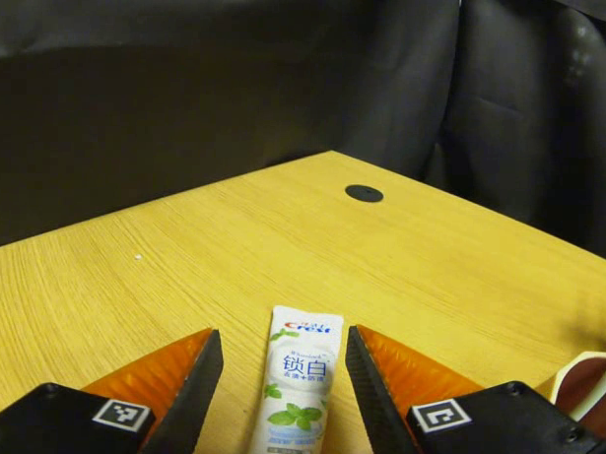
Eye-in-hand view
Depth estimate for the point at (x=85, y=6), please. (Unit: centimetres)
It's roughly 13.1 centimetres from the lens.
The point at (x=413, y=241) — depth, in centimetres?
32.2 centimetres from the camera.
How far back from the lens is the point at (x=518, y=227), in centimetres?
Its depth is about 40.0 centimetres.
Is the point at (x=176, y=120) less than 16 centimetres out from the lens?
No.
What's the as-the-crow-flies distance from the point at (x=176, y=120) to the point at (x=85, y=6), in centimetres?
They're about 15.7 centimetres apart.
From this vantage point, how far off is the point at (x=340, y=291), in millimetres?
It's roughly 242 millimetres from the lens.
